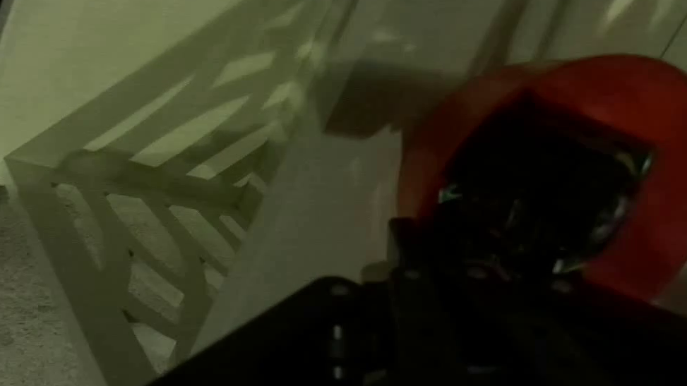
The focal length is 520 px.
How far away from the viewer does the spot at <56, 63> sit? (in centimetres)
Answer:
38.9 cm
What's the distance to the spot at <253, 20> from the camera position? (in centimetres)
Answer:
47.4 cm
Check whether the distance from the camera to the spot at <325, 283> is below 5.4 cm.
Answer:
no
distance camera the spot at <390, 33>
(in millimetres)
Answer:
169 mm
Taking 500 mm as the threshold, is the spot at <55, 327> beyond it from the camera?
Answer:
yes
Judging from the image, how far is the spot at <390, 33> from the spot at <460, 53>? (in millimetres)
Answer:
39 mm
